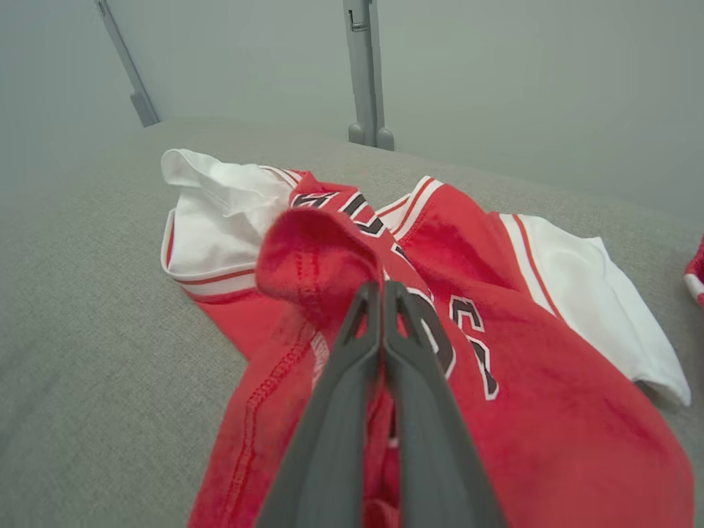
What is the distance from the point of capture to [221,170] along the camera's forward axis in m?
0.23

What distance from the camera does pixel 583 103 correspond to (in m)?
0.50

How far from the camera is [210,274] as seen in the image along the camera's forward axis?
23.4cm

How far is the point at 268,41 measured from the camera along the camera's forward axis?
0.78 m

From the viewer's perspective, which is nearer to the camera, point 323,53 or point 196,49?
point 323,53

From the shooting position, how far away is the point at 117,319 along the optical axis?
254 mm

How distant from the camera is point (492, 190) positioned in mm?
326

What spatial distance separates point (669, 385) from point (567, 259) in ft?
0.27

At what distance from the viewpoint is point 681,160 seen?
466mm

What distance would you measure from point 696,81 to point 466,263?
0.46m

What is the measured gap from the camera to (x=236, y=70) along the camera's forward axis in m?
0.89

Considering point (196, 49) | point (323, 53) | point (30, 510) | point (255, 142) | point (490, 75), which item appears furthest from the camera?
point (196, 49)

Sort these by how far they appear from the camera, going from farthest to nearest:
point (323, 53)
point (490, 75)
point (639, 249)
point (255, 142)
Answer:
point (323, 53)
point (490, 75)
point (255, 142)
point (639, 249)

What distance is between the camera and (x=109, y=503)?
17.6 cm

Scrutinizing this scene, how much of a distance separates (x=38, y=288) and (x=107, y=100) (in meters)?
1.13

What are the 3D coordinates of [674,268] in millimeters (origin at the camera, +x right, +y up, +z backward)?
(216, -3, -228)

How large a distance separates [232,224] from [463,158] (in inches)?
22.06

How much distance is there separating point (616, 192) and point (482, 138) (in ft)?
0.76

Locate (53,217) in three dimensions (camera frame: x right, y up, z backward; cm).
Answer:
(-30.8, 4.8, -37.9)

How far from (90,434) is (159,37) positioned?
1.11 m

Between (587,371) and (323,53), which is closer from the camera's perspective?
(587,371)

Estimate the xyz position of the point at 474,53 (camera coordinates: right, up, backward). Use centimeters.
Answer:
(19.3, 33.1, -55.5)

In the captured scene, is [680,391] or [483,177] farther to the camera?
[483,177]
